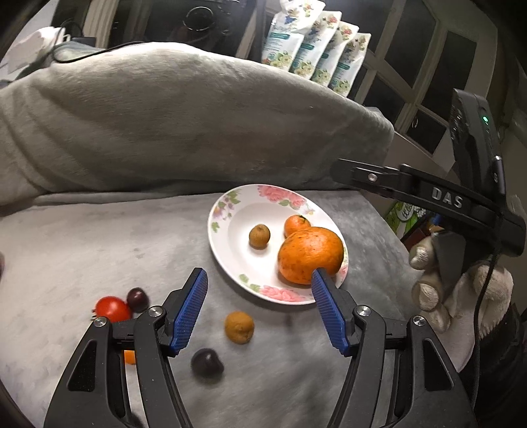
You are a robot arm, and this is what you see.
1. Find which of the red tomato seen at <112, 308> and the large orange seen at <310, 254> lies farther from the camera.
It would be the large orange.
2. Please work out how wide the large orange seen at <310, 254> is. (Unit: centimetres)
Approximately 6.8 cm.
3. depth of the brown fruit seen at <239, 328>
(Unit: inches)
Maybe 6.0 in.
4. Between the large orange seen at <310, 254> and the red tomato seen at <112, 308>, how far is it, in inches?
About 7.2 in apart.
